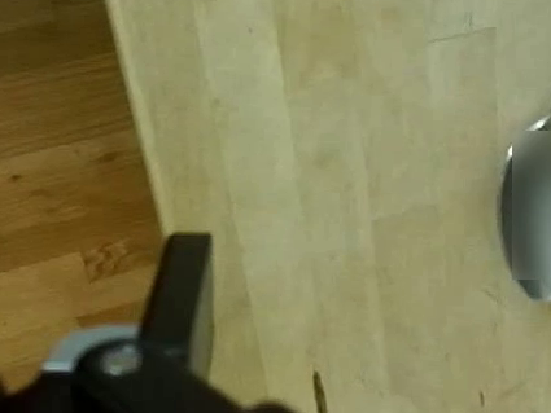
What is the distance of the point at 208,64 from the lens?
0.917 feet

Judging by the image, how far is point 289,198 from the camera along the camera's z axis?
311 millimetres

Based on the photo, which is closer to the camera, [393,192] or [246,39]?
[246,39]

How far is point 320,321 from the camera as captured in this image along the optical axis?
0.341 metres

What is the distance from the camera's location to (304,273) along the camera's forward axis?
0.328 metres

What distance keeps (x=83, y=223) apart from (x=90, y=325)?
0.612 feet

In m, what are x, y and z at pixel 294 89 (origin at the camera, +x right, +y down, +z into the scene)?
(0.006, -0.036, 0.291)

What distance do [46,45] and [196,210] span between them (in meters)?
0.936

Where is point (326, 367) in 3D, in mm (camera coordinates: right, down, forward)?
(19, 59, 353)

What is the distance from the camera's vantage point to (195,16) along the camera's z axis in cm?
27.0

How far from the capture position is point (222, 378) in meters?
0.344

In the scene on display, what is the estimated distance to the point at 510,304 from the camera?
361 millimetres

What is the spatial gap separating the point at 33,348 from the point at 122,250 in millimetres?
213

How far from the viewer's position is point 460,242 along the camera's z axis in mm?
339

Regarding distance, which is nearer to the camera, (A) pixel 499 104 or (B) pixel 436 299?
(A) pixel 499 104

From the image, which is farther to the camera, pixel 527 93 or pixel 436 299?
pixel 436 299

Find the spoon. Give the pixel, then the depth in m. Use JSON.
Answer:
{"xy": [549, 207], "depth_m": 0.332}

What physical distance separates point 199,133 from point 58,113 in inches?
38.83
